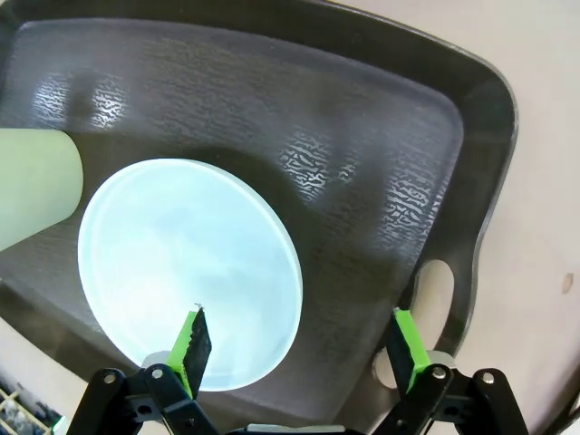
Is it pixel <277, 352> or pixel <319, 224> that's closer to the camera?

Pixel <277, 352>, I think.

how far away is pixel <402, 331> from the camera in this shot

Pixel <402, 331> sits about 118 millimeters away.

Please estimate how far pixel <402, 331> lies from pixel <319, 224>.

approx 77 millimeters

Could you check which is nearer to the camera, pixel <311, 243> or pixel <69, 413>?

Looks like pixel <311, 243>.

Which object has the greater depth, pixel <50, 361> or pixel <52, 89>?

Pixel <50, 361> is farther.

What's the distance between pixel <50, 361> and pixel <69, 413>?

About 86 millimeters apart.

